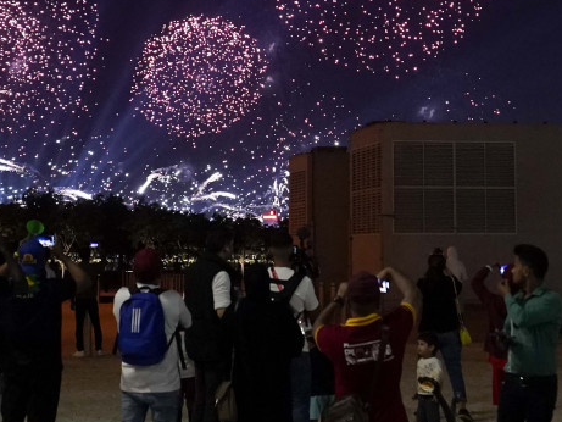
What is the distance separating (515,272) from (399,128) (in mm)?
41947

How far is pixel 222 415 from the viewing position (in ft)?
33.0

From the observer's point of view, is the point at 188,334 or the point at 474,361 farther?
the point at 474,361

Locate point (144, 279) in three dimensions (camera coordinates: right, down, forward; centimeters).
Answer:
(-91, 46, 1072)

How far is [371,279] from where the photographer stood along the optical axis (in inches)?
308

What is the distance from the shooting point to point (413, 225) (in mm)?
50706

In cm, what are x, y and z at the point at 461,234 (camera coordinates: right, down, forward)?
(586, 79, 5052)

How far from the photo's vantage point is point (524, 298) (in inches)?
376

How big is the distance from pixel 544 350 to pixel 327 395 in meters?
3.26

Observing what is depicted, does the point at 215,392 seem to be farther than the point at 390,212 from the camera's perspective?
No

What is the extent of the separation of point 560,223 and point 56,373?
4118 centimetres

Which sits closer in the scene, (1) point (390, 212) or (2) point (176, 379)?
(2) point (176, 379)

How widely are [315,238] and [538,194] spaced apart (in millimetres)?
8984

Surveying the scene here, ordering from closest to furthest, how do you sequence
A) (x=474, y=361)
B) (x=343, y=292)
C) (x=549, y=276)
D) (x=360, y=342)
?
(x=360, y=342) → (x=343, y=292) → (x=474, y=361) → (x=549, y=276)

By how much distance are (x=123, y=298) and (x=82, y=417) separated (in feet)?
20.6

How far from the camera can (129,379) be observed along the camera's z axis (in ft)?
34.5

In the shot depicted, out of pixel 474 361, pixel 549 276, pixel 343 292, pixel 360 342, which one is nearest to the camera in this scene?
pixel 360 342

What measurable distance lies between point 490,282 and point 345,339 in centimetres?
941

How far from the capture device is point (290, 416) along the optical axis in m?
10.3

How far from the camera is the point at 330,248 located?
58640mm

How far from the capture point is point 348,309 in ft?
25.8

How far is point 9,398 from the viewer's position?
10915mm

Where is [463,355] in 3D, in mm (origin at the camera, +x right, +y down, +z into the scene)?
(3057, 2424, 26042)
